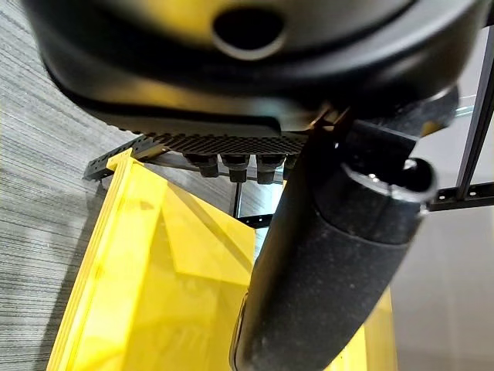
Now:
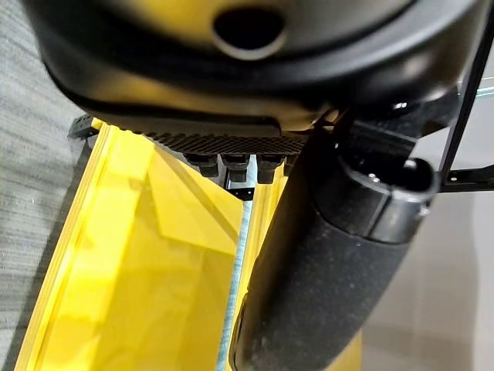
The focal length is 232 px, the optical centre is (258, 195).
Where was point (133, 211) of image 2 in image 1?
[147, 249]
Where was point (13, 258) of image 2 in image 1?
[27, 305]
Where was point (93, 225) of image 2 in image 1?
[108, 266]
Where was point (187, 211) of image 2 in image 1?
[200, 244]
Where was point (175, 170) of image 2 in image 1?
[188, 204]
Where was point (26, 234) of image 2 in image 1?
[41, 279]
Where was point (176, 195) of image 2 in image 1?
[189, 229]
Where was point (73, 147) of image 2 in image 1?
[88, 188]
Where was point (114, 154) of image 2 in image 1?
[129, 193]
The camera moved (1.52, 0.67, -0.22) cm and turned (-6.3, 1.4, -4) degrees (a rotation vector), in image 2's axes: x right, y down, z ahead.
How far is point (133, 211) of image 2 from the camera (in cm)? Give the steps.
In image 1: (147, 249)
Lens distortion: small
Corrected for the turn = (147, 249) rotated by (6.3, -1.4, 4) degrees = (139, 215)
Parallax in x = 139 − 133 = 6 px, too small to triangulate
Estimated depth ≈ 44.6 cm
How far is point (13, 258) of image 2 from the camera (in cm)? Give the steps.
In image 1: (27, 305)
Lens distortion: small
Corrected for the turn = (27, 305) rotated by (6.3, -1.4, 4) degrees = (19, 262)
Parallax in x = 19 − 13 = 6 px, too small to triangulate
Estimated depth ≈ 45.9 cm
